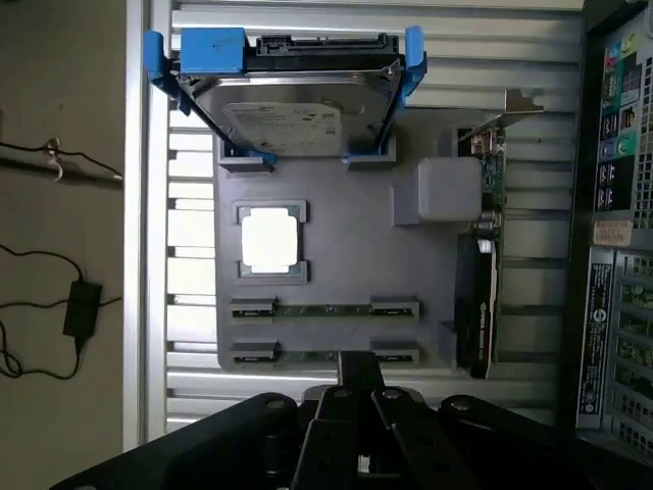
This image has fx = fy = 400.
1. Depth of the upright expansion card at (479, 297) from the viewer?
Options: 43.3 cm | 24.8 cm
24.8 cm
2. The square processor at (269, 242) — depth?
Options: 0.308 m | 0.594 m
0.308 m
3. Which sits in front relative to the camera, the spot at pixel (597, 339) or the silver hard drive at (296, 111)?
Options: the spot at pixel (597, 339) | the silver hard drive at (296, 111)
the silver hard drive at (296, 111)
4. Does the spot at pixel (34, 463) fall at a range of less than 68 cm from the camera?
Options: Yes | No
No
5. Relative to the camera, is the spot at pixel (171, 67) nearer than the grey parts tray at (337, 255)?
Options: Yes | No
Yes
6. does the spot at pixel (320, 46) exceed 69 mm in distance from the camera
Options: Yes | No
Yes
